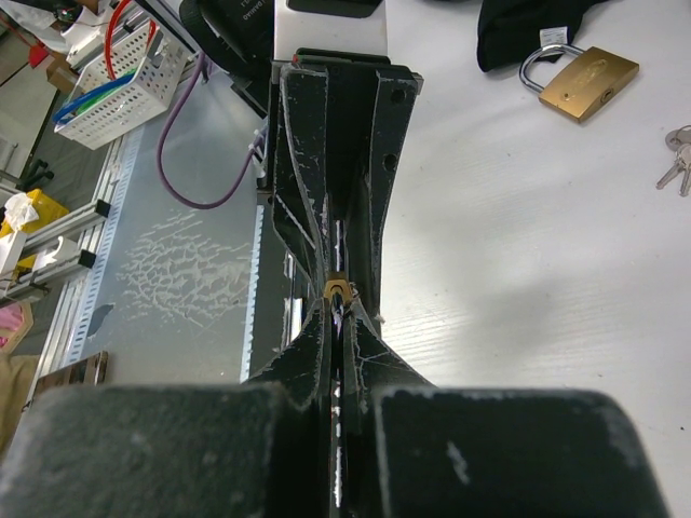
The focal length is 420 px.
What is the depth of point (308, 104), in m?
0.20
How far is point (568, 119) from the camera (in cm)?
39.4
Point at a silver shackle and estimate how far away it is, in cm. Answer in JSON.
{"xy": [559, 48], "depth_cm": 41.8}
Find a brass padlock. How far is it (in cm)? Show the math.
Position in the image: (596, 76)
Edge pixels: (557, 109), (590, 47)
Size in pixels = √((590 - 557)² + (109 - 47)²) = 70 px
Actual size ≈ 6.8 cm
Depth = focal length × actual size / size in pixels = 420 × 6.8 / 70 = 40.8 cm
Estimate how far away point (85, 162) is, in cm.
302.5
